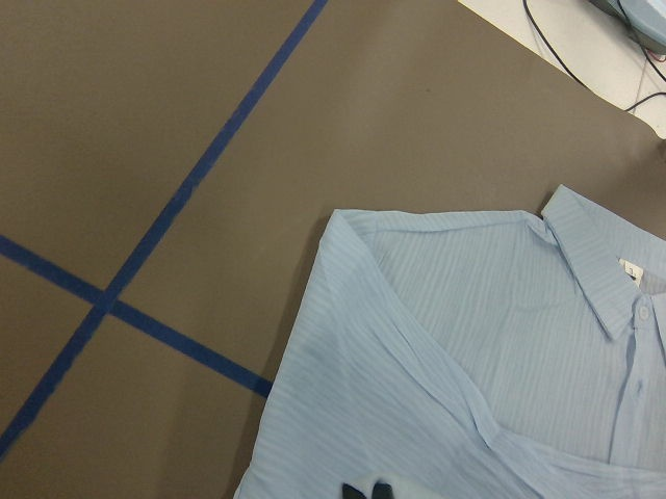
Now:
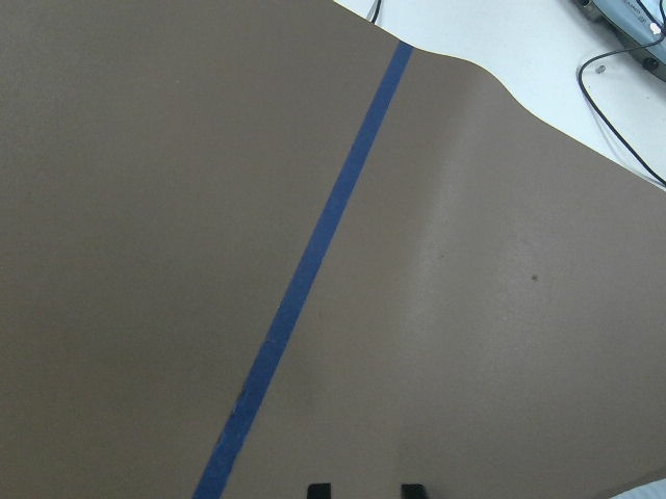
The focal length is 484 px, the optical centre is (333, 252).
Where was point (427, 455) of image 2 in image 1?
[340, 167]
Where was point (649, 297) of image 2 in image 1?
[511, 119]
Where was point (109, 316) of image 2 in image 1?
[164, 63]
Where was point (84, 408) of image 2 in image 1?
[149, 103]
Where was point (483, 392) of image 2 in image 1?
[381, 145]
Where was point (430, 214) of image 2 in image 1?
[363, 44]
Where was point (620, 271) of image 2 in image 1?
[493, 100]
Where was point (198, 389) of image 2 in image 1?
[210, 107]
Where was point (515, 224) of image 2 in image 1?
[422, 60]
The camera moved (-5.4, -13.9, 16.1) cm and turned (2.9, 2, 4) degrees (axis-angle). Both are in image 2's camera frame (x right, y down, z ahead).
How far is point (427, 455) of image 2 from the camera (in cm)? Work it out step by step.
Match in image 1: (340, 167)
Lens distortion: small
Corrected for the turn = (340, 167) rotated by (-2.9, -2, -4) degrees = (318, 192)
Disparity in y = 192 - 455 = -263 px
Pixels from centre = 192 - 252 = -60 px
Depth = (focal length × move down - pixels from centre × move ahead) / disparity = (484 × (-13.9) - (-60) × 16.1) / (-263) = (-6727.6 - (-966)) / (-263) = -5761.6 / (-263) = 21.9 cm
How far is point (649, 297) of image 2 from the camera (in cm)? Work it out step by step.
Match in image 1: (511, 119)
Lens distortion: small
Corrected for the turn = (511, 119) rotated by (-2.9, -2, -4) degrees = (481, 135)
Disparity in x = 481 - 649 = -168 px
Pixels from centre = 481 - 333 = 148 px
Depth = (focal length × move right - pixels from centre × move ahead) / disparity = (484 × (-5.4) - 148 × 16.1) / (-168) = (-2613.6 - 2382.8) / (-168) = -4996.4 / (-168) = 29.7 cm
